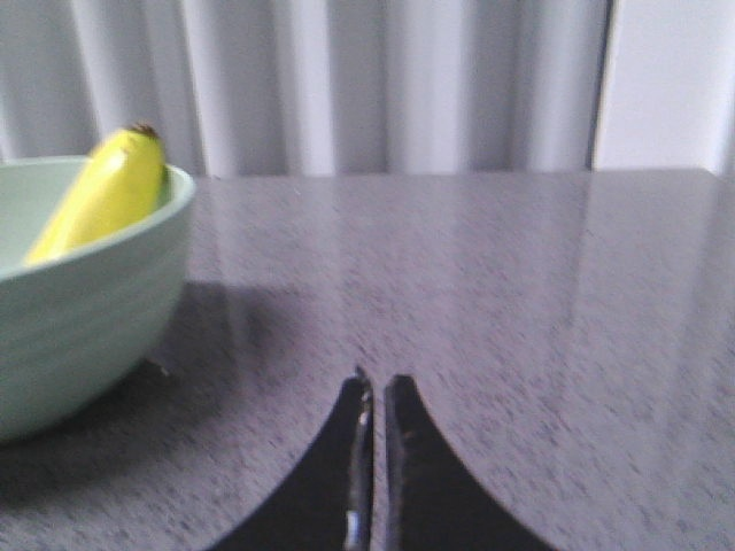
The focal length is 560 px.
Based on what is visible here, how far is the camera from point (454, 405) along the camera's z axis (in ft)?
0.857

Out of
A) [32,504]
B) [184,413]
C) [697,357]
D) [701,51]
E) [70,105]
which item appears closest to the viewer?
[32,504]

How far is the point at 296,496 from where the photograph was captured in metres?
0.073

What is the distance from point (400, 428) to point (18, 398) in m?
0.176

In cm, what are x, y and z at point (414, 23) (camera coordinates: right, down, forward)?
(4.5, -25.5, 60.1)

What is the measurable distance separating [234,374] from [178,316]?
83 millimetres

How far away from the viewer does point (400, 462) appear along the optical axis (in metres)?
0.081

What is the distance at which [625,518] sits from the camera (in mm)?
201

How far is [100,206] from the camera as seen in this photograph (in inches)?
11.05

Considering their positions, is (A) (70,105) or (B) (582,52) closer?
(B) (582,52)

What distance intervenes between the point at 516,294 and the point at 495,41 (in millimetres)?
350

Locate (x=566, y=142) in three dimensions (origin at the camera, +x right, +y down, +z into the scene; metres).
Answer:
(0.218, -0.135, 0.631)

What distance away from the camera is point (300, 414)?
25.9 centimetres

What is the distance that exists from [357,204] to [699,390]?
1.142 feet

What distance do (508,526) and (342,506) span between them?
0.79 inches

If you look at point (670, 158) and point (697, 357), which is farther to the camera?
point (670, 158)

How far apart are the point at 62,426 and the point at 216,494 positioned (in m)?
0.091

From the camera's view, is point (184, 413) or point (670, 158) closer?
point (184, 413)

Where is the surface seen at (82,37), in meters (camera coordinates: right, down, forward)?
(-0.321, -0.250, 0.627)

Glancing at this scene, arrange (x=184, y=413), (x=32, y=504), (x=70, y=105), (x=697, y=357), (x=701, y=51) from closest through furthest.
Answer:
(x=32, y=504)
(x=184, y=413)
(x=697, y=357)
(x=701, y=51)
(x=70, y=105)

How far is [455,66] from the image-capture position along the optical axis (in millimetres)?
601

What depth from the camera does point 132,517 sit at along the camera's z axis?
0.684 feet

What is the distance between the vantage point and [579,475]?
219 millimetres
